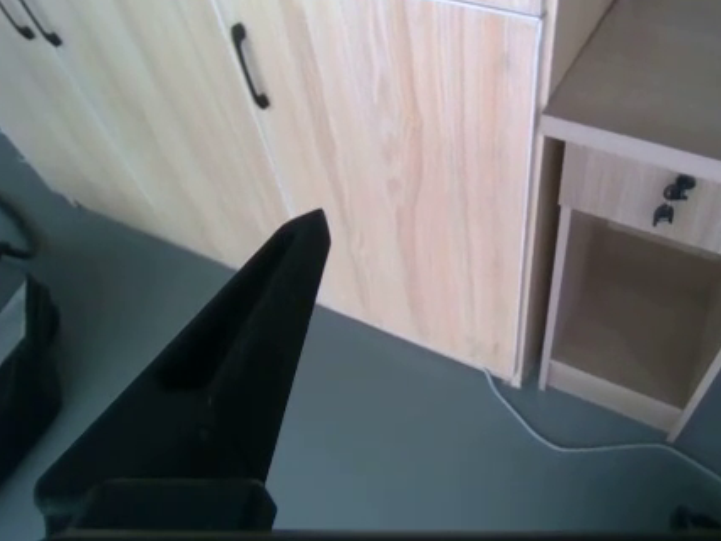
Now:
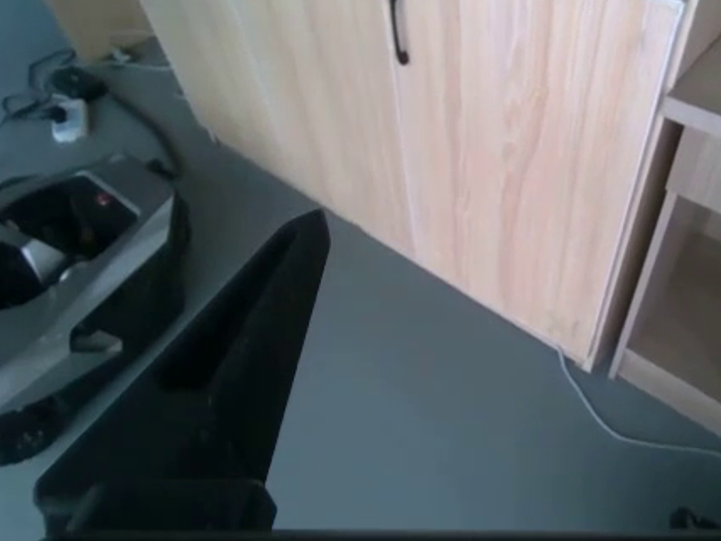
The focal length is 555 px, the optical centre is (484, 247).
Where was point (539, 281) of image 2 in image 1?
[451, 309]
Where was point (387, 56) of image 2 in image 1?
[244, 101]
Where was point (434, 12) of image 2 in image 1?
[286, 51]
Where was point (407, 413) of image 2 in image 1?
[336, 470]
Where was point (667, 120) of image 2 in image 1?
[547, 138]
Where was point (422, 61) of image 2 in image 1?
[284, 103]
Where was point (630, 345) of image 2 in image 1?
[554, 356]
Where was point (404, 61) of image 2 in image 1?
[264, 104]
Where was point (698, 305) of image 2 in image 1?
[613, 301]
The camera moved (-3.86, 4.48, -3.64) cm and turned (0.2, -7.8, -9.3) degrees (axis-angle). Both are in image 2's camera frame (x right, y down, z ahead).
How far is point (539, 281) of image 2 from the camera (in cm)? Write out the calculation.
In image 1: (451, 309)
Lens distortion: small
Without the rotation = (451, 309) rotated by (-0.2, 7.8, 9.3) degrees = (517, 311)
Disparity in y = 311 - 281 = 30 px
Pixels from centre = 311 - 247 = 64 px
Depth = (focal length * move down - pixels from centre * move ahead) / disparity = (555 * 4.48 - 64 * (-3.64)) / 30 = (2486.4 - (-232.96)) / 30 = 2719.36 / 30 = 90.6 cm
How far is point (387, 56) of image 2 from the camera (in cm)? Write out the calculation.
In image 1: (244, 101)
Lens distortion: small
Without the rotation = (244, 101) rotated by (-0.2, 7.8, 9.3) degrees = (354, 80)
Disparity in x = 354 - 387 = -33 px
Pixels from centre = 354 - 484 = -130 px
Depth = (focal length * move right - pixels from centre * move ahead) / disparity = (555 * (-3.86) - (-130) * (-3.64)) / (-33) = (-2142.3 - 473.2) / (-33) = -2615.5 / (-33) = 79.3 cm
